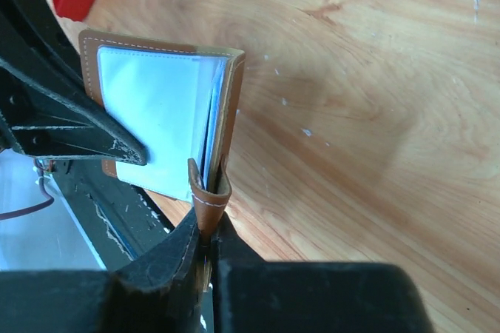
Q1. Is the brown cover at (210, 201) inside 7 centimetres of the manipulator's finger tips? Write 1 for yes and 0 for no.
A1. 1

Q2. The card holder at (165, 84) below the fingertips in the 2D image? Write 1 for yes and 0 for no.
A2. 0

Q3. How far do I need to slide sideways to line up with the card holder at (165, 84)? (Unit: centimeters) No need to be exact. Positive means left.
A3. 2

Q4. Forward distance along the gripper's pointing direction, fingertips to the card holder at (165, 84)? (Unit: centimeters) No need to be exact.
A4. 6

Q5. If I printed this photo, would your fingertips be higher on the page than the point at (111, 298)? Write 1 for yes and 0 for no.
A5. 1

